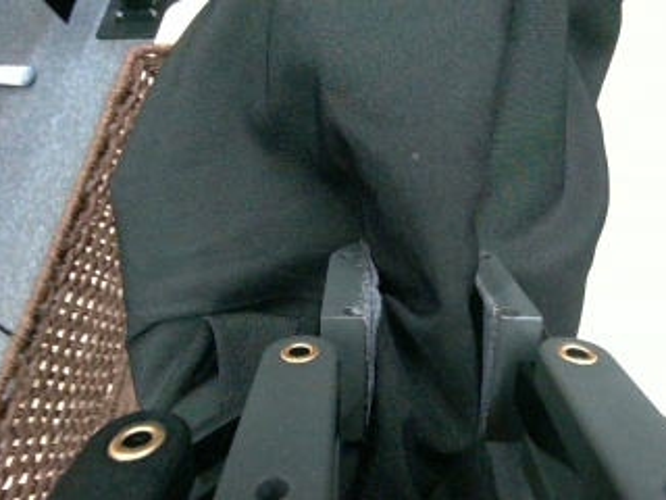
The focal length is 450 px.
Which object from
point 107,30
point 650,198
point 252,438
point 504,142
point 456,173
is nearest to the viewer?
point 252,438

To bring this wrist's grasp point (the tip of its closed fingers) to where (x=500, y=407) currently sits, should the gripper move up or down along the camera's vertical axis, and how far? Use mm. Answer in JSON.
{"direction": "down", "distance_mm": 21}

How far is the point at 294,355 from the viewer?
0.240 ft

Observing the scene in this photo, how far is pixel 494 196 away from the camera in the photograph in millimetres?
108

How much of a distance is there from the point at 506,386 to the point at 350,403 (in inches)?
1.05

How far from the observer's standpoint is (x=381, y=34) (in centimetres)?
8.3

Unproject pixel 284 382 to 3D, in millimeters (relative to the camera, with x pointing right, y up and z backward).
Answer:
(-7, -19, -65)

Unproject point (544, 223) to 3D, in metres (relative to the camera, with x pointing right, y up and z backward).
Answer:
(0.055, 0.007, -0.113)

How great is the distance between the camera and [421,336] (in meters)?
0.081

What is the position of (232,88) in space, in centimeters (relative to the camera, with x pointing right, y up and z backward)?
(-2.1, 3.5, -9.8)

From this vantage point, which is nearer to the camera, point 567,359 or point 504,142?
point 567,359

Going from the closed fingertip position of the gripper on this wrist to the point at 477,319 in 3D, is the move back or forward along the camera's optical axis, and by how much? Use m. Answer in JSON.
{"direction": "back", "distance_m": 0.033}

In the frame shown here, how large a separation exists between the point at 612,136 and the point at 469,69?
0.392 meters

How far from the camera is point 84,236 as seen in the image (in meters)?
0.368

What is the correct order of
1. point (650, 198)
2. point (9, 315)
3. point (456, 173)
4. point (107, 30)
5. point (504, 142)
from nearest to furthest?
1. point (456, 173)
2. point (504, 142)
3. point (650, 198)
4. point (9, 315)
5. point (107, 30)

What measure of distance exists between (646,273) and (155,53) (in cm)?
45.3

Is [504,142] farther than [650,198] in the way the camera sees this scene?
No

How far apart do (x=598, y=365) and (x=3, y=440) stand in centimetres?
38.0

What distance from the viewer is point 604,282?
1.152ft

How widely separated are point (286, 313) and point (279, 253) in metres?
0.016

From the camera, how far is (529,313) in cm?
7.2

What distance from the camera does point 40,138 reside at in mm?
1558

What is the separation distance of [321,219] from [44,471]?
367mm

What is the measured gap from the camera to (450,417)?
0.083 metres

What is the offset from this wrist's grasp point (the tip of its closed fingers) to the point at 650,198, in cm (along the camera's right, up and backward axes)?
(25.3, 5.0, -25.2)

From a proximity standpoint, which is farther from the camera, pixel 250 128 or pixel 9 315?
pixel 9 315

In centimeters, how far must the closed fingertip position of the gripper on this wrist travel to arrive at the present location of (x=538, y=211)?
3.7
